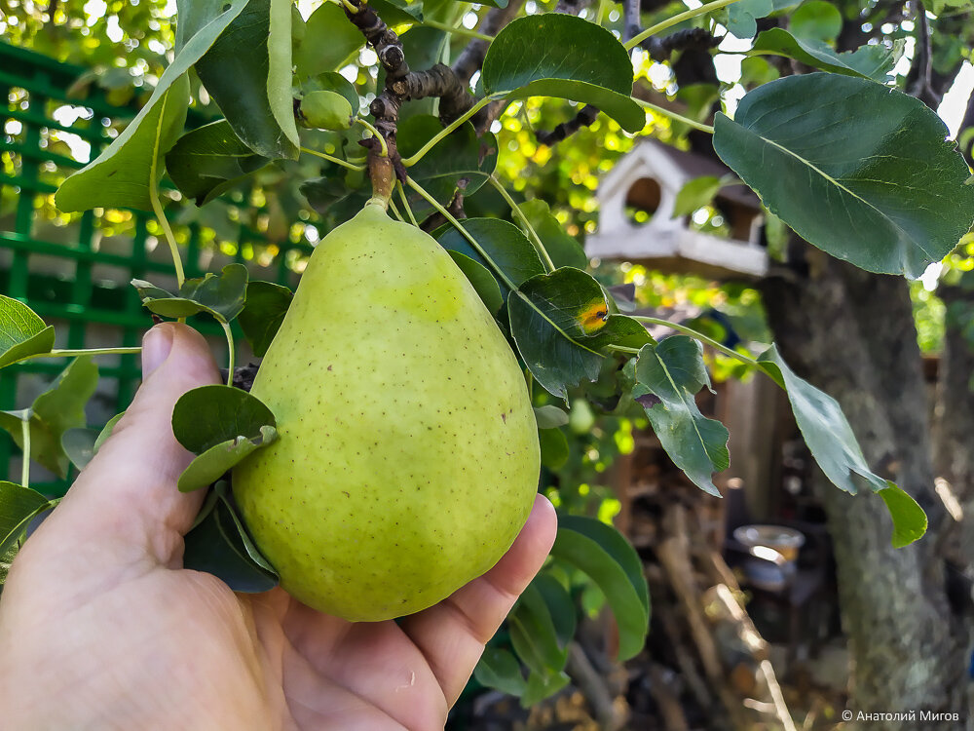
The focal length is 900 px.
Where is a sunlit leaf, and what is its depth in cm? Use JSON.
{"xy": [562, 64], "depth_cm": 26.3}
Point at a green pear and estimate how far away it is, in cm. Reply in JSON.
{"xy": [388, 430], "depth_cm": 23.5}
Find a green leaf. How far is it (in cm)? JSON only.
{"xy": [840, 446], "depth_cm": 30.1}
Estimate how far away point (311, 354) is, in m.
0.251
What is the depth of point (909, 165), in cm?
26.6
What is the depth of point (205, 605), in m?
0.269
